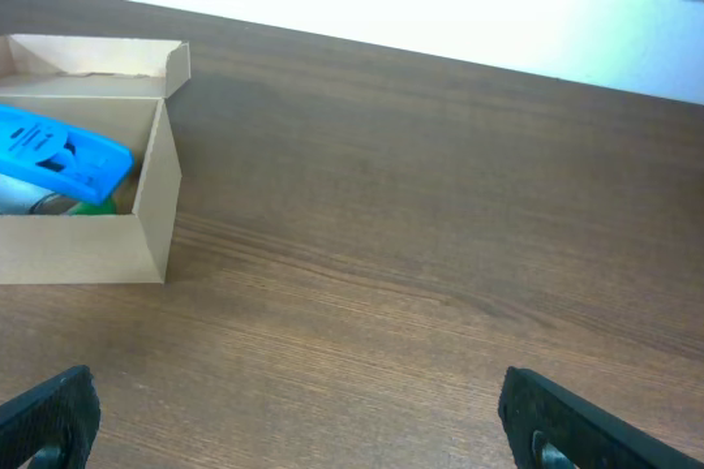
1. How far is the fingertip position from the blue case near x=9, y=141 in m? Reply in plain English.
Approximately 0.349 m.
